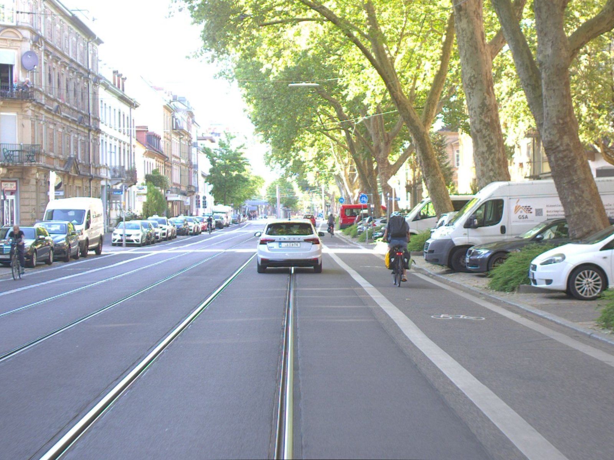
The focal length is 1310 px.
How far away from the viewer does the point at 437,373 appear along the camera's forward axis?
1282cm

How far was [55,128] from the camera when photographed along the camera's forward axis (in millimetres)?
79727

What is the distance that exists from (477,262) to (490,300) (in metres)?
8.24

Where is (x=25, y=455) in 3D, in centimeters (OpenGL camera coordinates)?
(-180, -144, -843)

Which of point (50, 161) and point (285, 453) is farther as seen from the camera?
point (50, 161)

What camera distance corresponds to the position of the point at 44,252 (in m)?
44.7

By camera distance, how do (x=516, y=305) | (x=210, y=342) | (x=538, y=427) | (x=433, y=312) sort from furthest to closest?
1. (x=516, y=305)
2. (x=433, y=312)
3. (x=210, y=342)
4. (x=538, y=427)

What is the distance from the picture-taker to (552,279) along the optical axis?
76.6 feet

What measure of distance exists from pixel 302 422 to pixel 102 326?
900 centimetres

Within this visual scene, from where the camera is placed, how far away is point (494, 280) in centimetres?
3152

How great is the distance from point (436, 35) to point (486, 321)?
3398cm

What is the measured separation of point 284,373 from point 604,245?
1176 centimetres

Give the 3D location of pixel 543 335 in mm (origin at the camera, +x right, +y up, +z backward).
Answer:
(3110, -1373, -17250)

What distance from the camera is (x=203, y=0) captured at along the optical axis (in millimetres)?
45277

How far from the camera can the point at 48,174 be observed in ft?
253

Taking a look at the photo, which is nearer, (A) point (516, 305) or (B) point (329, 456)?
(B) point (329, 456)

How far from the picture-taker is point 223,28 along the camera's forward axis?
46.2 meters

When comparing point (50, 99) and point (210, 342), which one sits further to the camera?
point (50, 99)

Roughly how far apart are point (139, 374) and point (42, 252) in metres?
32.8

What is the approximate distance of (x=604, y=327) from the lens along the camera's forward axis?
18.3 meters

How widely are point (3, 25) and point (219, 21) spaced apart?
3162 cm

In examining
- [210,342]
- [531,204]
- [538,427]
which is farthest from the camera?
[531,204]

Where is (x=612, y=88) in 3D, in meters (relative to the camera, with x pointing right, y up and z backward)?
(14.08, 6.48, -60.47)
